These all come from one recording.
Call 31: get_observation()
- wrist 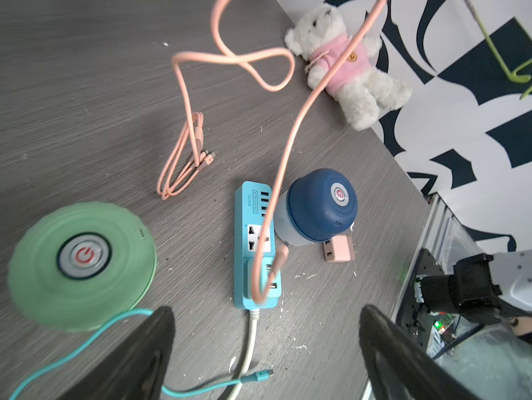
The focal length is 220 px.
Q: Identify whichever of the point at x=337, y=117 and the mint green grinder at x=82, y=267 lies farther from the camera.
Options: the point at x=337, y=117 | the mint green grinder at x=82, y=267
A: the point at x=337, y=117
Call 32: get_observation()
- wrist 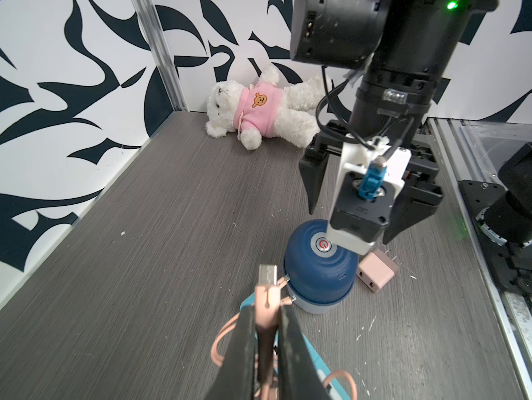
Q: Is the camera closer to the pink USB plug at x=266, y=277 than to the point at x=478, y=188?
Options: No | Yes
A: Yes
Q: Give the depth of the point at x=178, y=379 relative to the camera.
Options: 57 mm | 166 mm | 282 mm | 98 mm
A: 282 mm
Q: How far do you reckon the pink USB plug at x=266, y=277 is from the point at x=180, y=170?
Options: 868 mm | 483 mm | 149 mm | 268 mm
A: 483 mm
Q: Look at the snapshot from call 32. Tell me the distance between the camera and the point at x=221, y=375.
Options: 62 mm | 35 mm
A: 62 mm
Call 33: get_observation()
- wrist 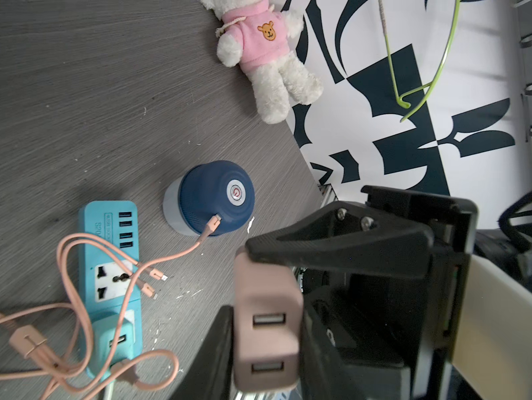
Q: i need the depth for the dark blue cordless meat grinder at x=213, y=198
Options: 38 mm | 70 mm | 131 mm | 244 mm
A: 244 mm
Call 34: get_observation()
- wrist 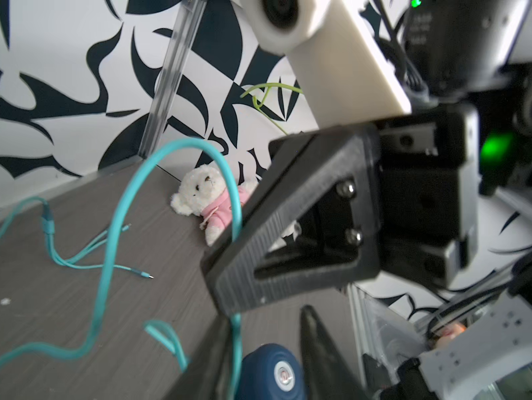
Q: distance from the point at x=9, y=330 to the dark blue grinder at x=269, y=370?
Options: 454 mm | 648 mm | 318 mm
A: 318 mm
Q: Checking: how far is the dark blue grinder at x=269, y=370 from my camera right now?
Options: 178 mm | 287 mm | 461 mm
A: 287 mm
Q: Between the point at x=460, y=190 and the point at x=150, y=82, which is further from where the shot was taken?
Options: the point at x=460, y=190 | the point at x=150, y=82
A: the point at x=150, y=82
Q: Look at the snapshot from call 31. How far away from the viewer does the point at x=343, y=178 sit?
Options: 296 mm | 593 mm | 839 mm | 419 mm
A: 296 mm
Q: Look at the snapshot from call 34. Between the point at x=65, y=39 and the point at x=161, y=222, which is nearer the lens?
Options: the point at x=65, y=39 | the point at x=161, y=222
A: the point at x=65, y=39
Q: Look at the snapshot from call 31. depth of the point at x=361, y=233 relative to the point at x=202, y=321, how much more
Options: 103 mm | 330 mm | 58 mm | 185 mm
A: 185 mm
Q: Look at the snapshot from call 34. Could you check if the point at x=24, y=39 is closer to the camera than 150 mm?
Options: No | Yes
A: No
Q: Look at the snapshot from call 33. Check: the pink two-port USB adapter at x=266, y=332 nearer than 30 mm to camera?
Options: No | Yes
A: No
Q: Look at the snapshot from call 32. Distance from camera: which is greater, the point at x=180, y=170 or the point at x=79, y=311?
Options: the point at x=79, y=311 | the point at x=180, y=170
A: the point at x=180, y=170
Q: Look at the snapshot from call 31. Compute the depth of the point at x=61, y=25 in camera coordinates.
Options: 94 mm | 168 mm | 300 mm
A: 300 mm
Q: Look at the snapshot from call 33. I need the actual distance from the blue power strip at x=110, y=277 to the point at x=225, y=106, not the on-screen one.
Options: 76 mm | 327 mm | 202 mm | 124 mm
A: 327 mm
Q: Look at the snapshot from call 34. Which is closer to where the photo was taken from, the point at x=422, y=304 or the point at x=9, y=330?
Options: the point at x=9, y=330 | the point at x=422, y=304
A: the point at x=9, y=330
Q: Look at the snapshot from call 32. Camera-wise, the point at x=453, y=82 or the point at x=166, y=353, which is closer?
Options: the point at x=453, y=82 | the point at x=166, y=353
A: the point at x=166, y=353
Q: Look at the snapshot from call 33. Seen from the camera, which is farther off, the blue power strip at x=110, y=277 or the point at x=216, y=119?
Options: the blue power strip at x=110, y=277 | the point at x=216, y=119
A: the point at x=216, y=119
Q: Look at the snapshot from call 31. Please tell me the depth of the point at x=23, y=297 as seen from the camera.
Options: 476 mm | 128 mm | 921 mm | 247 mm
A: 128 mm
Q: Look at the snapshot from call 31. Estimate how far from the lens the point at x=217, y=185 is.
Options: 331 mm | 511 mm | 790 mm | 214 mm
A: 331 mm
